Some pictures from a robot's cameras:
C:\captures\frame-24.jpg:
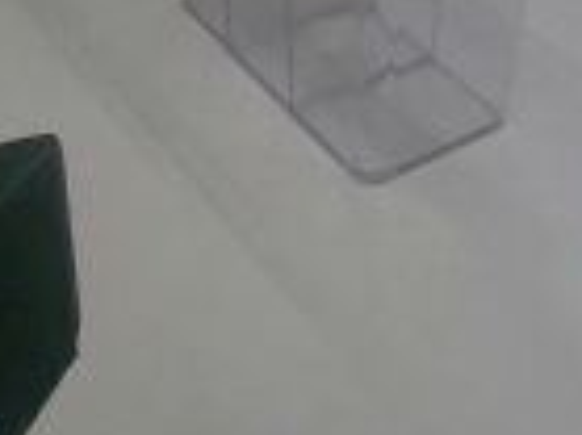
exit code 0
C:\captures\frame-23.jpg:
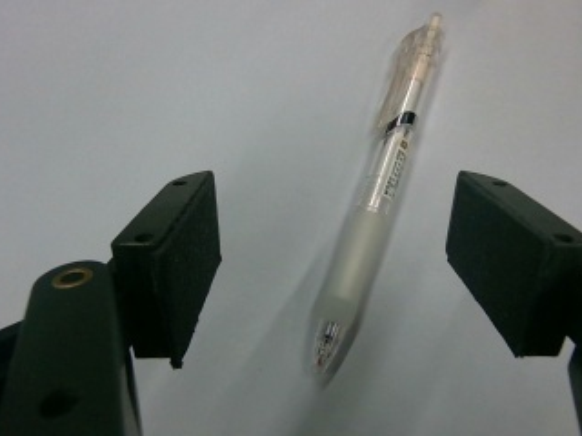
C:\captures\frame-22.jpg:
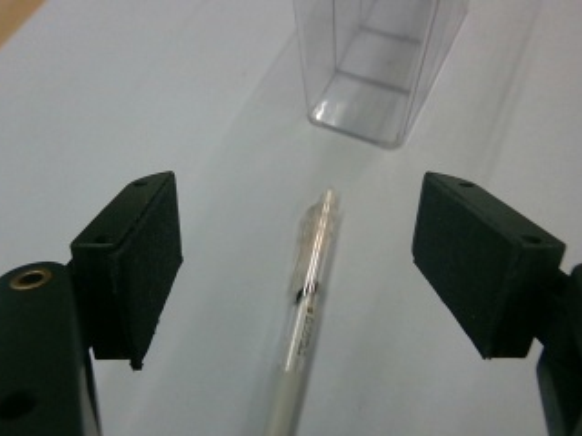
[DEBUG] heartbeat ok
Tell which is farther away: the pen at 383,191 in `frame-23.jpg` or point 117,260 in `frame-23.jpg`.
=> pen at 383,191 in `frame-23.jpg`
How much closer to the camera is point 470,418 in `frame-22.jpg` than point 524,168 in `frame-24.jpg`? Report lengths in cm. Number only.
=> 11.1
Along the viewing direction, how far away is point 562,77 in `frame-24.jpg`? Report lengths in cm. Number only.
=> 31.3
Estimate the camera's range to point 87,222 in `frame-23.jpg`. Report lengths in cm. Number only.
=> 15.8
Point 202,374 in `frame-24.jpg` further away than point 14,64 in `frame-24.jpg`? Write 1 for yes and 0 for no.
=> 0
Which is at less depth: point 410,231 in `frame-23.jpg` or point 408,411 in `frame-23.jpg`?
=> point 408,411 in `frame-23.jpg`
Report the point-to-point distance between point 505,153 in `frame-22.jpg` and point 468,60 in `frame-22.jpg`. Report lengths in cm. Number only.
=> 6.9
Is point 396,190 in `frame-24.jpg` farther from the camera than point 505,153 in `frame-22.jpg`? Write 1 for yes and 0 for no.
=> 1
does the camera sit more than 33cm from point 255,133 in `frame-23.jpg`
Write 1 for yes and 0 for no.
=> 0
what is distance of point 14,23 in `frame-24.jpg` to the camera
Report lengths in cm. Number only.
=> 33.6
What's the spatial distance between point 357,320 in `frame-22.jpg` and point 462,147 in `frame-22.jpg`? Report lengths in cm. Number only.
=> 11.4
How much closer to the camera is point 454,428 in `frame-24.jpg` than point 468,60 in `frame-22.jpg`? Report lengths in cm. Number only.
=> 3.3
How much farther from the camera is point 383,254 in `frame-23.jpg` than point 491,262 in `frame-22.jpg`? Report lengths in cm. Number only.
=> 5.7
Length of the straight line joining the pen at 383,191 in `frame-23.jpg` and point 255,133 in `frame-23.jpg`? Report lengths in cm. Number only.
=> 5.7
